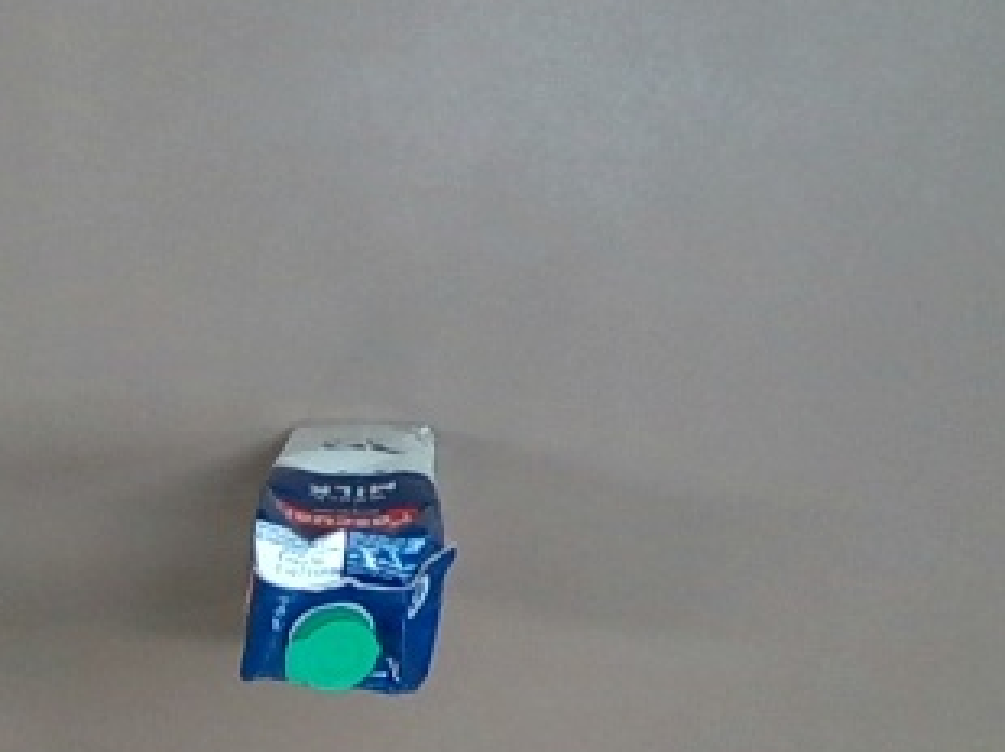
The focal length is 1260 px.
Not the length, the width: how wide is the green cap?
0.033 meters.

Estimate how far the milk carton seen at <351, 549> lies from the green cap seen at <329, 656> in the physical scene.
0.040 meters.

